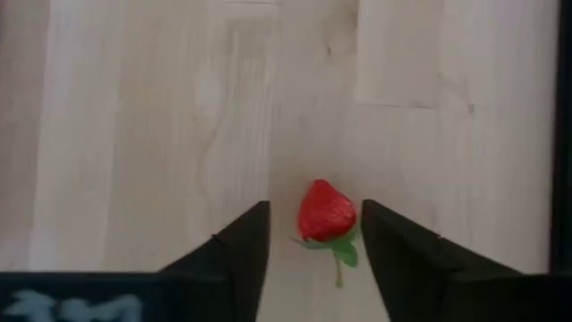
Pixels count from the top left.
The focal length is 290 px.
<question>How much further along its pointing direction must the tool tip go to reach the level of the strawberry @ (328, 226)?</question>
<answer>~2.4 cm</answer>
